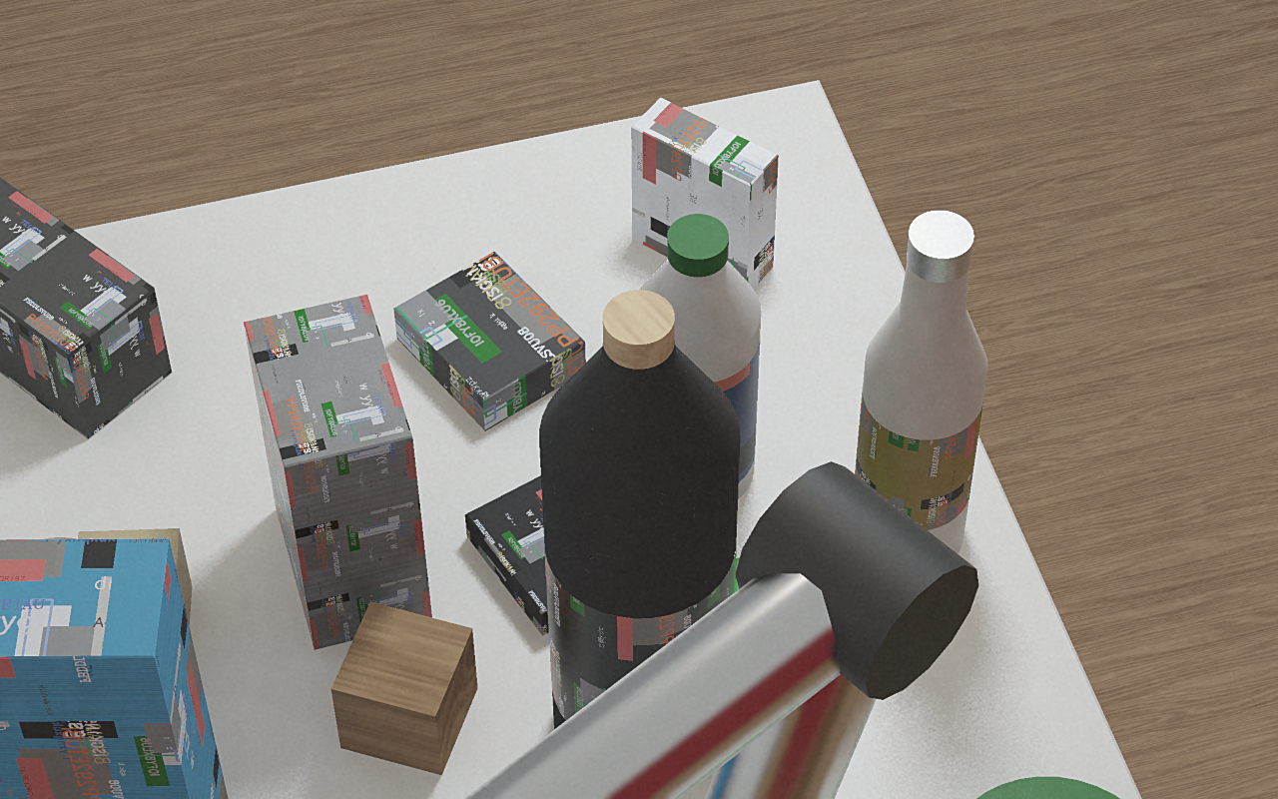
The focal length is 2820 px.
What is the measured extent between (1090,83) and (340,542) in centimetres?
165.6

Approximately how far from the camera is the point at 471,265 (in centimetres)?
157.1

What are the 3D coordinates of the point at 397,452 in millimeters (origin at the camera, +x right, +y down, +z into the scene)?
(-114, 25, 1339)

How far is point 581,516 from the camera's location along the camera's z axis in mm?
1220

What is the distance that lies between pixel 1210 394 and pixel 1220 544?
173 mm

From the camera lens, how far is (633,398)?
1185mm

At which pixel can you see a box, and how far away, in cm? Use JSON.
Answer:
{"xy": [339, 464], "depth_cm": 133.4}

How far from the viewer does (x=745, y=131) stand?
167.3cm

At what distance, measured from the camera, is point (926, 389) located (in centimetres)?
135.6

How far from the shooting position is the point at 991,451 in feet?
8.439

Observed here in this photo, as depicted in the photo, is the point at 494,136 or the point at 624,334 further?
the point at 494,136

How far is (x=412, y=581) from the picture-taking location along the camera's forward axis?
4.663ft

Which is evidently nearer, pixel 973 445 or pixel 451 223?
pixel 973 445

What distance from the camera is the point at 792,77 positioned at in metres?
2.878

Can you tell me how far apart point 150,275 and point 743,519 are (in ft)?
1.232

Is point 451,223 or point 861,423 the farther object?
point 451,223

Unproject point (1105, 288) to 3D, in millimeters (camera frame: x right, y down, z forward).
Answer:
(446, -106, 2696)

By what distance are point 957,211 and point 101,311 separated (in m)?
1.408
